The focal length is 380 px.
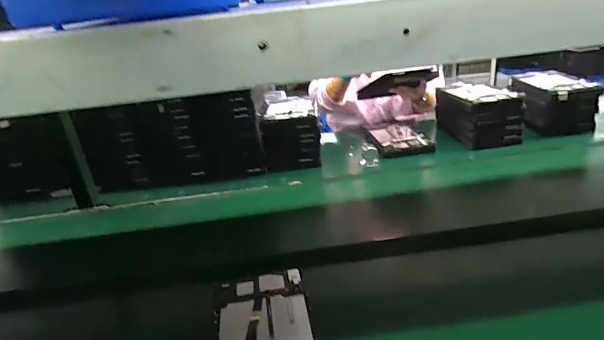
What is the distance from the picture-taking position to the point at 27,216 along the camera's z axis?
1130 mm

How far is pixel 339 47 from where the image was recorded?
10.78 inches

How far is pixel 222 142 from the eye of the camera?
3.450ft

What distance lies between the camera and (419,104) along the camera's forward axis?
1.291 metres

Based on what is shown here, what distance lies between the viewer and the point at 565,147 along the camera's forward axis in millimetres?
1106

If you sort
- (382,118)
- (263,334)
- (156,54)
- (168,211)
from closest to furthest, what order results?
(156,54)
(263,334)
(168,211)
(382,118)

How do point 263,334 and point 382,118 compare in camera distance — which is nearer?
point 263,334

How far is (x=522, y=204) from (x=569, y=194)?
0.389ft

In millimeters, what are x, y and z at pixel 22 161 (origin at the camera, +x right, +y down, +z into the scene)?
(-767, -24, 1048)

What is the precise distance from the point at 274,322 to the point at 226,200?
0.478 meters

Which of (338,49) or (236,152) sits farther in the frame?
(236,152)

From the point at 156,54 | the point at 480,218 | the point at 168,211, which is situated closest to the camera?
the point at 156,54

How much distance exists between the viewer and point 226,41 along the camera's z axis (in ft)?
0.862

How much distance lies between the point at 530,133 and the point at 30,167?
1.428m

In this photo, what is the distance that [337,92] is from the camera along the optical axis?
49.46 inches

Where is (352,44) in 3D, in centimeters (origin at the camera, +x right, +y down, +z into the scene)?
(3.6, -9.0, 27.4)

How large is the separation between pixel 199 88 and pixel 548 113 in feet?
3.749

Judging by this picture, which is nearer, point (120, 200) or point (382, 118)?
point (120, 200)

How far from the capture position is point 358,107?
1330 mm

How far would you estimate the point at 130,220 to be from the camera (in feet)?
3.277

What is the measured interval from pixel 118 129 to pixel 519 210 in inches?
42.47

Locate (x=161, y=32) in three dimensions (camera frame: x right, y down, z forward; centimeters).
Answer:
(-9.6, -9.3, 25.9)

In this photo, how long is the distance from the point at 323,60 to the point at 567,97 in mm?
1110
